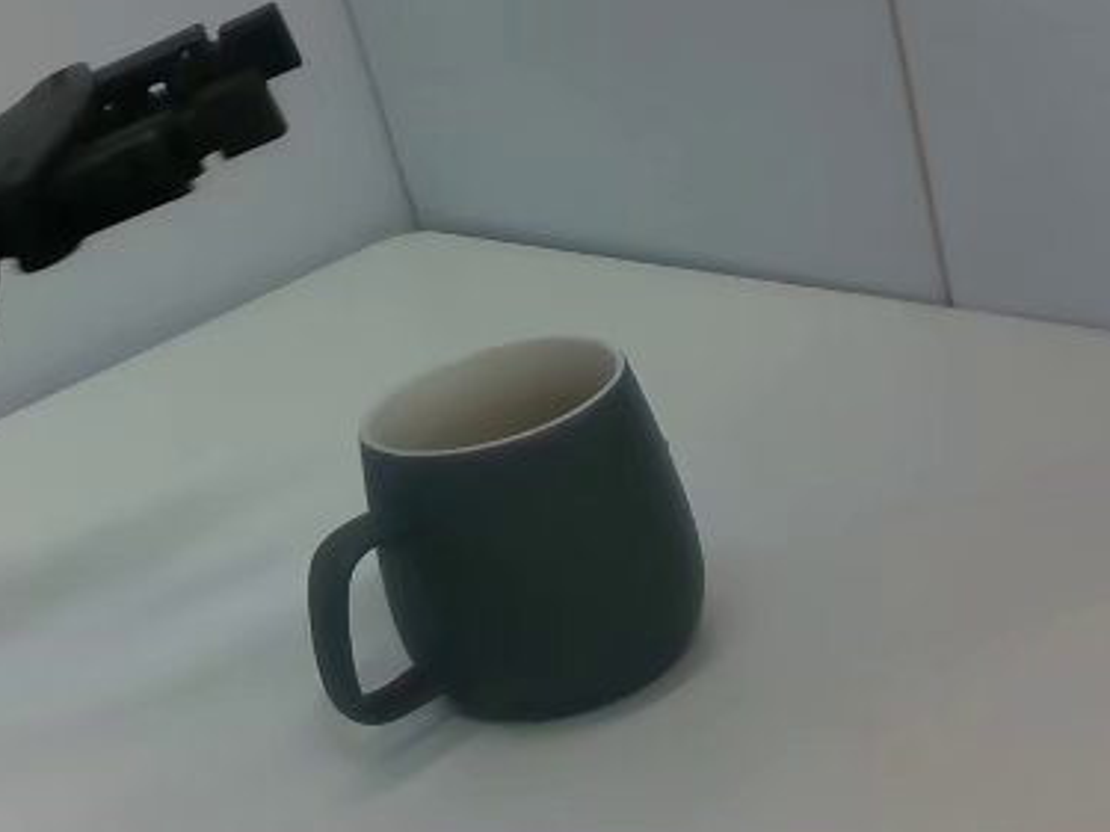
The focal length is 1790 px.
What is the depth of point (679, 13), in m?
0.75
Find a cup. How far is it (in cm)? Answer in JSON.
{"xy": [528, 531], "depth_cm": 48.2}
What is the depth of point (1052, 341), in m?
0.64
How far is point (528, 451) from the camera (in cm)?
47.5
